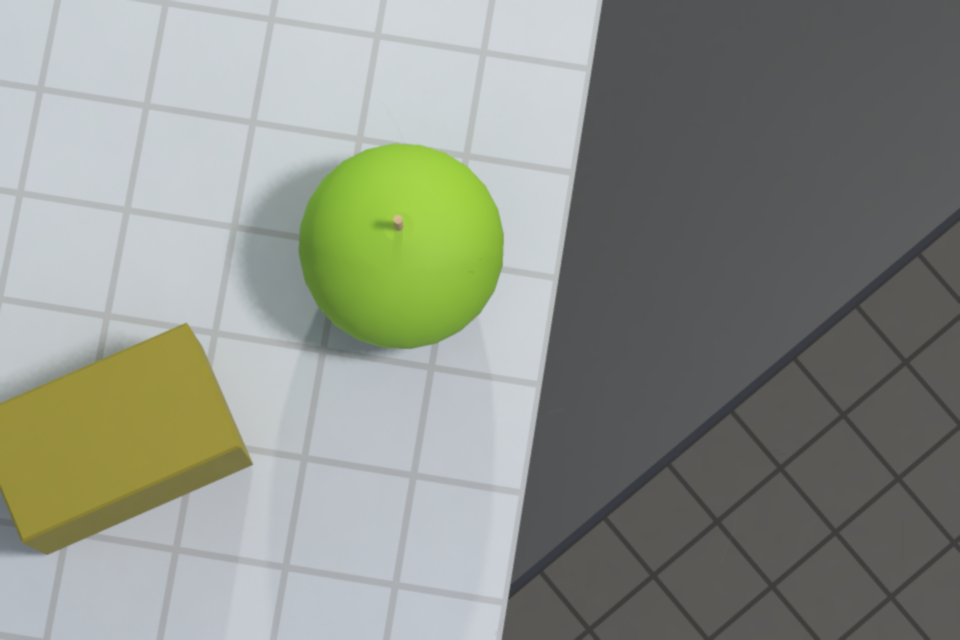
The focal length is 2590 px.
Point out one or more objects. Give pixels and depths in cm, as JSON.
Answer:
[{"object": "box", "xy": [115, 441], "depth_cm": 73.1}]

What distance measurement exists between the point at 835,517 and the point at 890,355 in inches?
4.33

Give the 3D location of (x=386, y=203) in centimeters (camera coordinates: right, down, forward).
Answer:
(-2.6, -3.3, 73.3)

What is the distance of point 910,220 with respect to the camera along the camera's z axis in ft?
2.589

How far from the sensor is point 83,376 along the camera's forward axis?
2.409 ft

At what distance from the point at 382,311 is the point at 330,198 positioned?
0.118 ft

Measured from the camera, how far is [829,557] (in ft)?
5.341

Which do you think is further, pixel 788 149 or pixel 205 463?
pixel 788 149

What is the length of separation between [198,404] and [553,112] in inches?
5.83

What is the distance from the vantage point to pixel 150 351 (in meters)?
0.736

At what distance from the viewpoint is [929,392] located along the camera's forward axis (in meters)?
1.646

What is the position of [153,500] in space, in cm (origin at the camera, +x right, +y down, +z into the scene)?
(-9.6, 5.3, 75.7)

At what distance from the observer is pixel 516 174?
791 mm

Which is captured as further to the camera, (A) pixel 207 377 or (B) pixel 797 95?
(B) pixel 797 95

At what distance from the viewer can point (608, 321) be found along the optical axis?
0.784m

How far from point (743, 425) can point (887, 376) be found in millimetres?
97

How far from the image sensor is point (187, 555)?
771 mm
